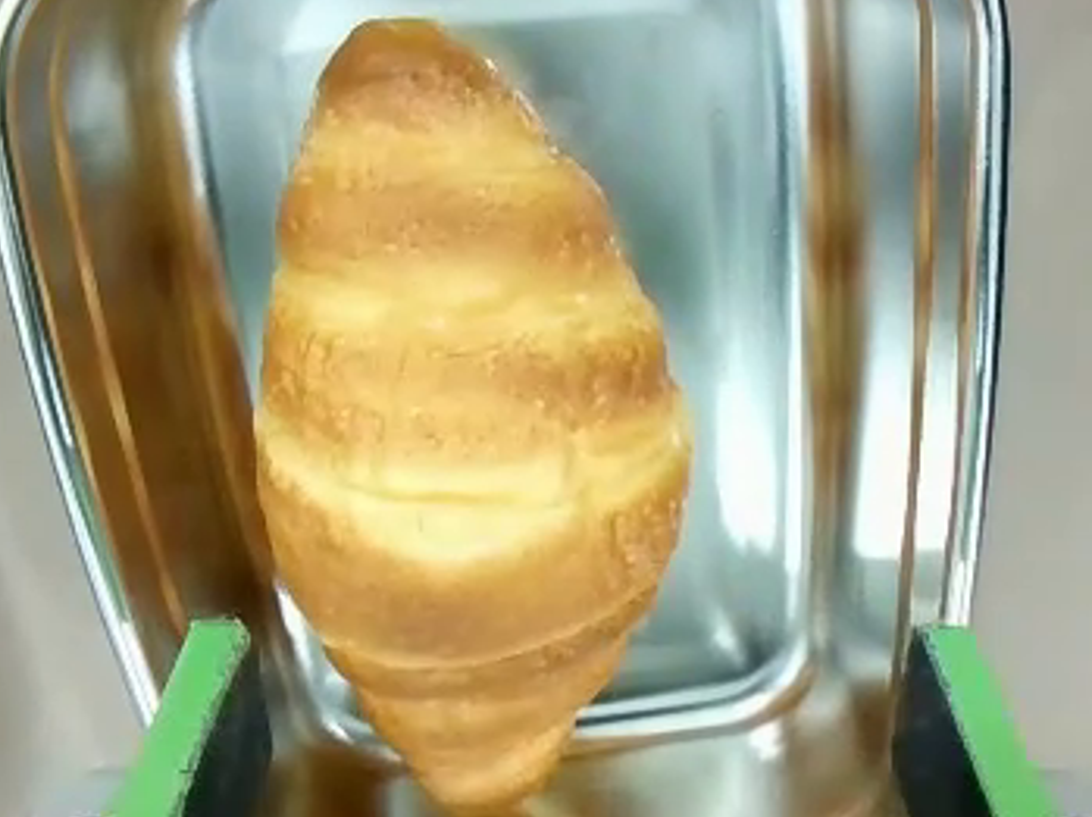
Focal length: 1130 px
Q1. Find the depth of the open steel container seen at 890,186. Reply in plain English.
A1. The open steel container seen at 890,186 appears at a camera distance of 0.16 metres.

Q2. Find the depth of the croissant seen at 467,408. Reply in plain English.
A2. The croissant seen at 467,408 appears at a camera distance of 0.15 metres.

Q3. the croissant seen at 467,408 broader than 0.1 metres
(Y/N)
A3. N

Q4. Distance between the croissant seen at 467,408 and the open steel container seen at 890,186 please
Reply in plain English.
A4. Between the croissant seen at 467,408 and the open steel container seen at 890,186, the distance is 0.07 metres.

